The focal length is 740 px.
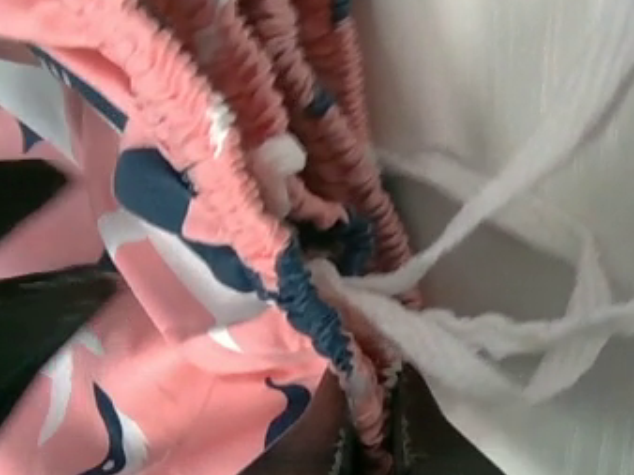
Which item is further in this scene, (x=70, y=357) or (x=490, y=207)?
(x=70, y=357)

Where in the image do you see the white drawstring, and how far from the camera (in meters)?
(541, 338), 0.128 meters

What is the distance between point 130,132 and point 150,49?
2.2cm

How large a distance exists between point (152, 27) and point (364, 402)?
71 mm

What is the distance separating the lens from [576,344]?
128 millimetres

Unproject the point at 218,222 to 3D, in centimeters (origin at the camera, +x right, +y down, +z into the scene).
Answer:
(-1.8, -0.2, 13.9)

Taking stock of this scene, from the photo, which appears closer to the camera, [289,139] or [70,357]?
[289,139]

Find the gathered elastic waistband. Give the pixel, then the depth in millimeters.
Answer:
(336, 320), 129 millimeters

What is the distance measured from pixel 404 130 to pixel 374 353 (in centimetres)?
4.3

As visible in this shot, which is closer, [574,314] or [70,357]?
[574,314]

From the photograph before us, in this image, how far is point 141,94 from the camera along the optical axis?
13.2 cm

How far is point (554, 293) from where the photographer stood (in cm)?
13.1

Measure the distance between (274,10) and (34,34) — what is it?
4.5 centimetres

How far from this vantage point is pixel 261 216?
0.131m

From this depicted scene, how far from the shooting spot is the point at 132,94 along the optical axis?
0.139m

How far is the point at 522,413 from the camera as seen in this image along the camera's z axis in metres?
0.139

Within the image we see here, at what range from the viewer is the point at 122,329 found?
18.4cm

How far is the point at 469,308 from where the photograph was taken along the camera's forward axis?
141 mm

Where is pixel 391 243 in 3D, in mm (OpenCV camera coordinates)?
(15, 1, 147)
